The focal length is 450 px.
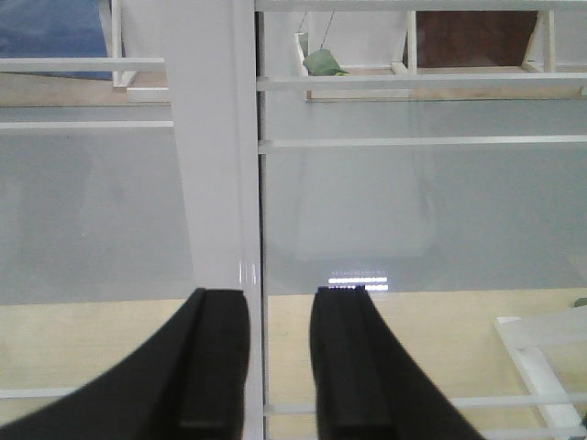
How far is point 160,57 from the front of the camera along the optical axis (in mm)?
383

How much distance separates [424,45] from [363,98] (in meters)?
0.07

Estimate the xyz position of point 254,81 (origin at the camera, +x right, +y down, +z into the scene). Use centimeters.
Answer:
(-2.5, -10.1, 38.1)

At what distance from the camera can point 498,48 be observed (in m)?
0.39

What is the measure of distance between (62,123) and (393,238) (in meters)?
0.37

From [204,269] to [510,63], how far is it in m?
0.36

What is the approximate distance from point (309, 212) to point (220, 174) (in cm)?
10.9

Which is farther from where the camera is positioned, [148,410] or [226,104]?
[226,104]

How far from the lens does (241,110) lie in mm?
394

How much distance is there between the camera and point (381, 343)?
0.292ft

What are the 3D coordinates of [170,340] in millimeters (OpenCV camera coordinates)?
(-22, 27, 88)

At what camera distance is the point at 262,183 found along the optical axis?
458mm

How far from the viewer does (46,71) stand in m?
0.43

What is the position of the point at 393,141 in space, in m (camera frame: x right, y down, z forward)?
(0.106, -0.058, 0.441)

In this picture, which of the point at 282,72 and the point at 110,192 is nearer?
the point at 282,72

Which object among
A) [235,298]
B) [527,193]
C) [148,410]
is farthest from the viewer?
[527,193]

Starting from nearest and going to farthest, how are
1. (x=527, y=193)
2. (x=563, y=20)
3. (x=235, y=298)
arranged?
(x=235, y=298)
(x=563, y=20)
(x=527, y=193)

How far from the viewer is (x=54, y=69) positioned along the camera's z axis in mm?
425

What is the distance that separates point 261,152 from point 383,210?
6.11 inches

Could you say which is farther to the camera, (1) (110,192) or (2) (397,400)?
(1) (110,192)

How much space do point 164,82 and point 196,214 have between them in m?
0.13

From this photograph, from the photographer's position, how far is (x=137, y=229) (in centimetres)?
51.8

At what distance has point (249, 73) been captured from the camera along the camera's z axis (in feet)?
1.24
